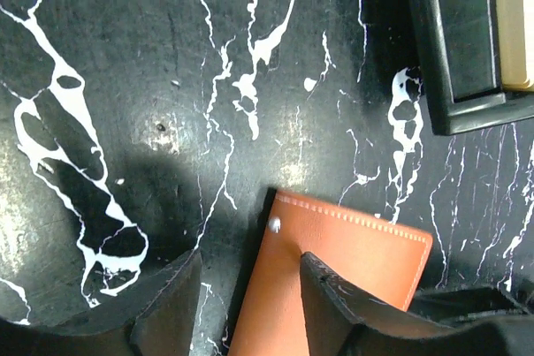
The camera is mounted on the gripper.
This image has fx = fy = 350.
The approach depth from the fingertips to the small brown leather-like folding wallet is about 0.7 cm.
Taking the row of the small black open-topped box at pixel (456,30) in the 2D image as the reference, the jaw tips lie below it.
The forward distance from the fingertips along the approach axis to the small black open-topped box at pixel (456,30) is 6.4 cm.
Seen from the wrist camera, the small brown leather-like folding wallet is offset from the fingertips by 6.1 cm to the right.
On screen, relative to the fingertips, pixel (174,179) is higher.
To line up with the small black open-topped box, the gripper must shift right.
